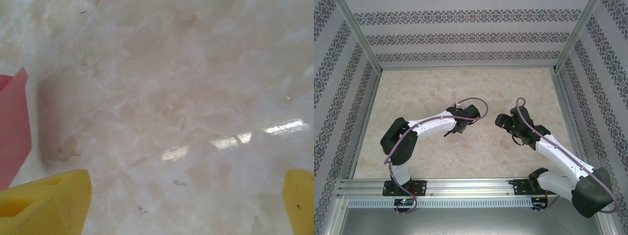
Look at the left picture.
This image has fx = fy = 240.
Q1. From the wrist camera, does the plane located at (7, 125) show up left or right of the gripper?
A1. Left for the plane located at (7, 125).

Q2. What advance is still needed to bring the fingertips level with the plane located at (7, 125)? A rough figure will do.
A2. Close to 15 centimeters.

